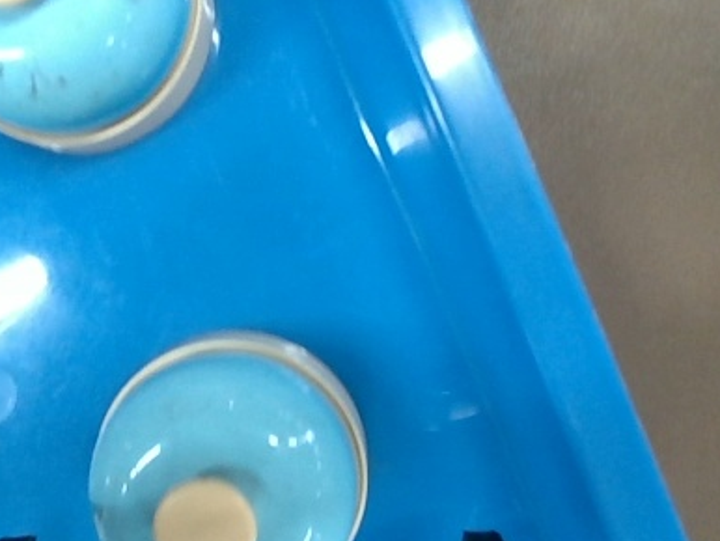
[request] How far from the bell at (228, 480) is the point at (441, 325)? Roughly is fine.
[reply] around 0.06 meters
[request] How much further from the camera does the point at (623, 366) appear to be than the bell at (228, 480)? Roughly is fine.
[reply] around 0.04 meters
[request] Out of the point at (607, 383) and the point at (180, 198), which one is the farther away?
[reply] the point at (180, 198)
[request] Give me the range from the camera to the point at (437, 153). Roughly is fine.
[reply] around 0.15 meters
